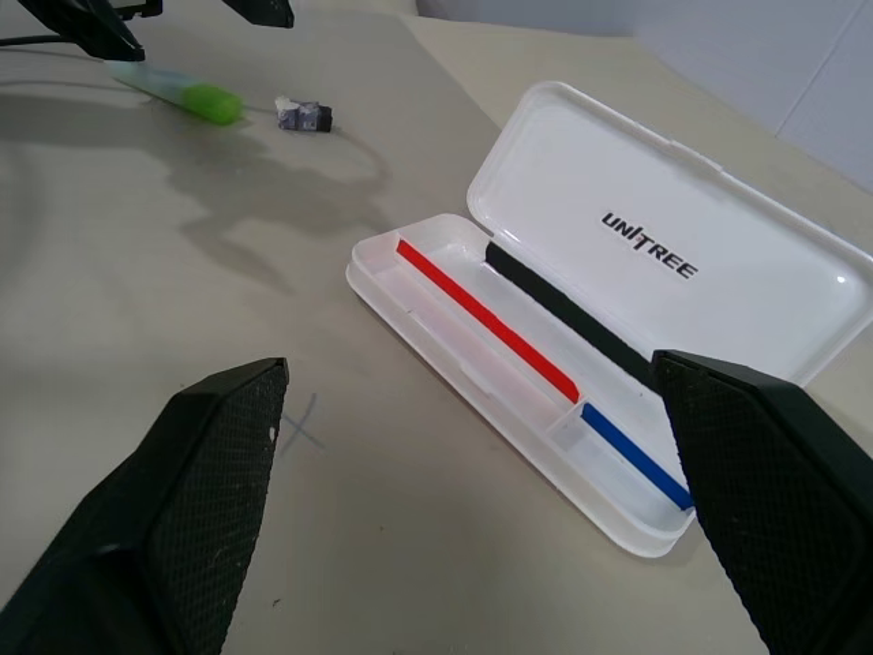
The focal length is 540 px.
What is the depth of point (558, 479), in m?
0.208
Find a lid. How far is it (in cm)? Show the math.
Pixel: (677, 255)
Endpoints: (494, 148), (834, 353)
Apparent size = √((834 - 494)² + (353 - 148)²) = 397 px
Actual size ≈ 18.5 cm
Depth = focal length × actual size / apparent size = 540 × 18.5 / 397 = 25.2 cm
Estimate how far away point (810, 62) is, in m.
0.559
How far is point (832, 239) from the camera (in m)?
0.213
